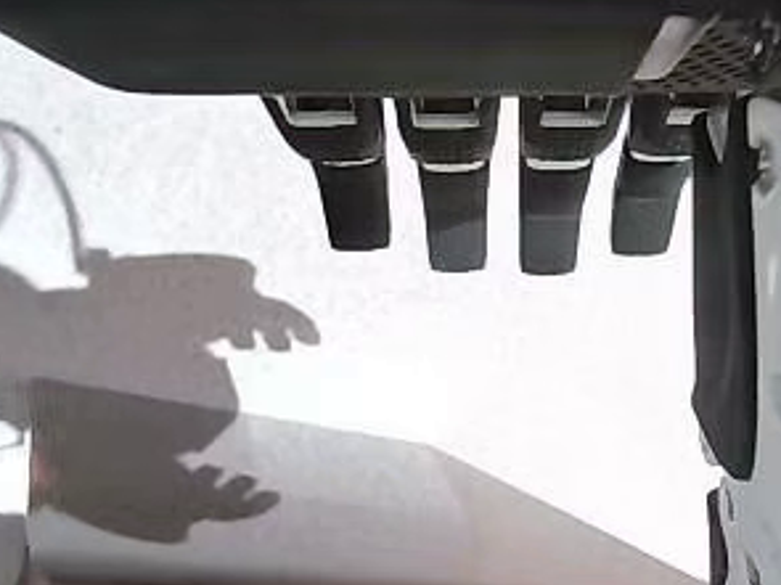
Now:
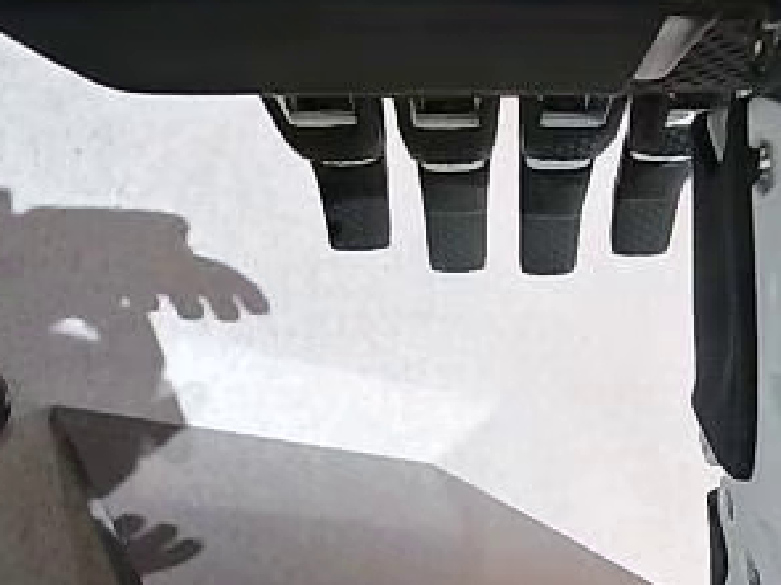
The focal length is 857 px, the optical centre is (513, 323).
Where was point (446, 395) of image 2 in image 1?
[443, 375]
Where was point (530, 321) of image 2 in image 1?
[532, 301]
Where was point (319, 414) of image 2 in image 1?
[309, 391]
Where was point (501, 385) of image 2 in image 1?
[502, 365]
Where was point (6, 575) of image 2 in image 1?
out of view
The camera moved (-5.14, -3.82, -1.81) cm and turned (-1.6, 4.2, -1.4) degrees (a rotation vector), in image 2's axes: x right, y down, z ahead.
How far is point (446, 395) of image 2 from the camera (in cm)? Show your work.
Match in image 1: (443, 375)
Lens distortion: small
Without the rotation = (443, 375) rotated by (1.6, -4.2, 1.4) degrees = (378, 349)
Disparity in x = 378 - 446 = -68 px
Pixels from centre = 378 - 513 = -135 px
Depth = (focal length * move right - pixels from centre * move ahead) / disparity = (857 * (-5.14) - (-135) * (-1.81)) / (-68) = (-4404.98 - 244.35) / (-68) = -4649.33 / (-68) = 68.4 cm
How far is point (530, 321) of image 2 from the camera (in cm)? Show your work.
Match in image 1: (532, 301)
Lens distortion: small
Without the rotation = (532, 301) rotated by (1.6, -4.2, 1.4) degrees = (470, 277)
Disparity in x = 470 - 530 = -60 px
Pixels from centre = 470 - 513 = -43 px
Depth = (focal length * move right - pixels from centre * move ahead) / disparity = (857 * (-5.14) - (-43) * (-1.81)) / (-60) = (-4404.98 - 77.83) / (-60) = -4482.81 / (-60) = 74.7 cm
